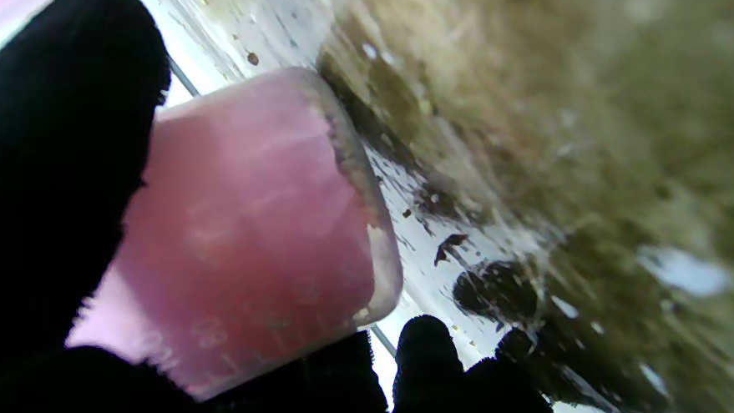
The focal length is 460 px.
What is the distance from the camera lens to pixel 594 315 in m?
0.070

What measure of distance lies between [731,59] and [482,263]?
71 millimetres

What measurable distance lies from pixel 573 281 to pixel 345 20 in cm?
5.0

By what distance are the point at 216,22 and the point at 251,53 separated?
0.024m

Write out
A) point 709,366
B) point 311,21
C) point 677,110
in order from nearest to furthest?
point 677,110
point 709,366
point 311,21

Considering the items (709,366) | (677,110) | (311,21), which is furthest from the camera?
(311,21)

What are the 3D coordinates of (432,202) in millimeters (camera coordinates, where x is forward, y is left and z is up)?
(95, -13, 1)

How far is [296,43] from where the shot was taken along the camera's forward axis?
0.318ft

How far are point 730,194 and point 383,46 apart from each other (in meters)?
0.042

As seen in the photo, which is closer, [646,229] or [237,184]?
[646,229]

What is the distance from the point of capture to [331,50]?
82 mm

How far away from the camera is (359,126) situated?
0.101 m

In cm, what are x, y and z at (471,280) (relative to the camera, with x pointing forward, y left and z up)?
(11.4, -2.5, -1.8)

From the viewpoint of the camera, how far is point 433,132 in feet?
0.229

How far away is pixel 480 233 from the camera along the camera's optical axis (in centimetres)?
8.4

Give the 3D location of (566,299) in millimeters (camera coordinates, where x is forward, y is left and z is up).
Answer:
(74, -30, -14)

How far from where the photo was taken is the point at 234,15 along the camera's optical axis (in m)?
0.127

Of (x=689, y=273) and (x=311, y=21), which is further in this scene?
(x=311, y=21)

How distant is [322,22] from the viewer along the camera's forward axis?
0.075 meters

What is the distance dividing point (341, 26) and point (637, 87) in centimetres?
4.7

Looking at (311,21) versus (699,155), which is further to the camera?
(311,21)

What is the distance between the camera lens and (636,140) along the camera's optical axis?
0.039m

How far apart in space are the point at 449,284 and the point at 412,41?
0.308ft
